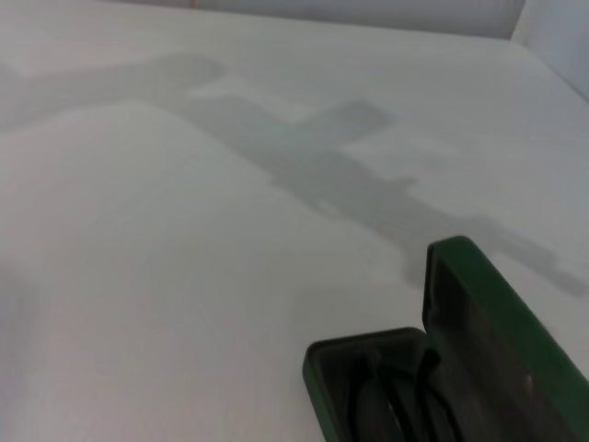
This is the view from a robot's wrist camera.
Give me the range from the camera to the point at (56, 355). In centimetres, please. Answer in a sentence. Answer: The depth of the point at (56, 355) is 25.4 centimetres.
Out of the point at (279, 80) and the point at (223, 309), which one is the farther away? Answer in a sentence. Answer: Of the point at (279, 80) and the point at (223, 309), the one farther from the camera is the point at (279, 80).
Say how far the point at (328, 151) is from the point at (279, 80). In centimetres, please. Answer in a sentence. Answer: The straight-line distance between the point at (328, 151) and the point at (279, 80) is 10.9 centimetres.
